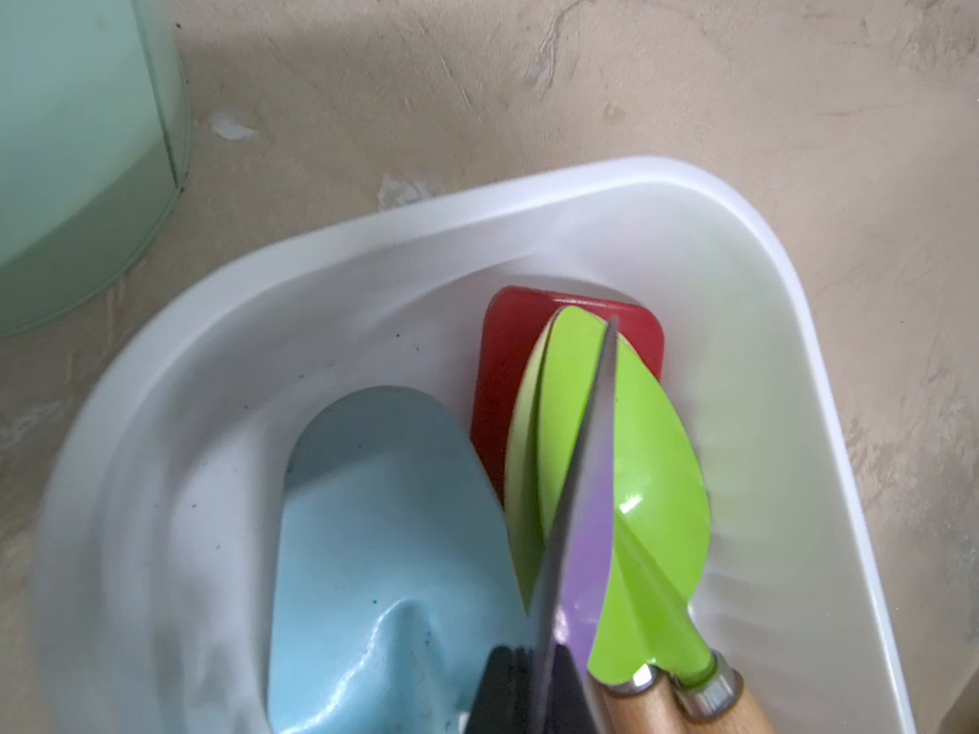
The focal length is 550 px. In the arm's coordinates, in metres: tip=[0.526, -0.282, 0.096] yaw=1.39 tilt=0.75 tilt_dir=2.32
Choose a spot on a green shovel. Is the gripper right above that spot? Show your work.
Green shovel: at (649, 495)
Going straight down, the gripper lands at: (430, 588)
Offset right in the image ≈ 0.064 m
Offset up in the image ≈ 0.020 m
Image right, in the arm's axes = (cos(yaw), sin(yaw)) = (cos(1.39), sin(1.39)) = (0.180, 0.984)
Image up, in the arm's axes = (-sin(yaw), cos(yaw)) = (-0.984, 0.180)
Move = offset right × image right + offset up × image up = 0.064 × (0.180, 0.984) + 0.020 × (-0.984, 0.180) = (-0.008, 0.067) m
New position = tip + move = (0.526, -0.282) + (-0.008, 0.067) = (0.518, -0.215) m
Distance to move = √((-0.008)² + 0.067²) = 0.067 m
Lined up (within 0.02 m)? 0.067 ≥ 0.02, so no
